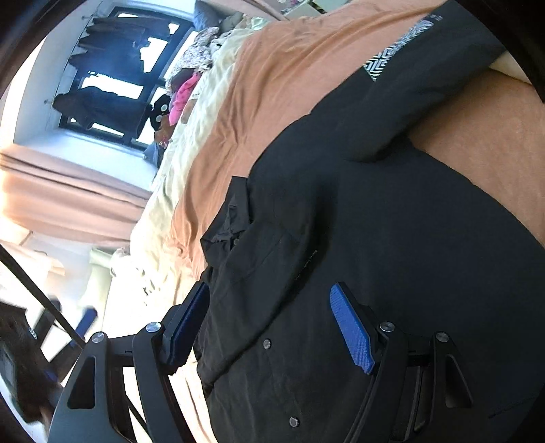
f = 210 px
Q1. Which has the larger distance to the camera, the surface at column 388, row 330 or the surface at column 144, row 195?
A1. the surface at column 144, row 195

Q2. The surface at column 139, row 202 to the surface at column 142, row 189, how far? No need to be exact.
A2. 11 cm

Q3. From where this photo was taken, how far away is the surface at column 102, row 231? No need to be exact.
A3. 124 cm

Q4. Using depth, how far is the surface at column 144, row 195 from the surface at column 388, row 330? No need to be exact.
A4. 157 cm

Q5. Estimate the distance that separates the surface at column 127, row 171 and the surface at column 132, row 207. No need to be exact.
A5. 40 cm

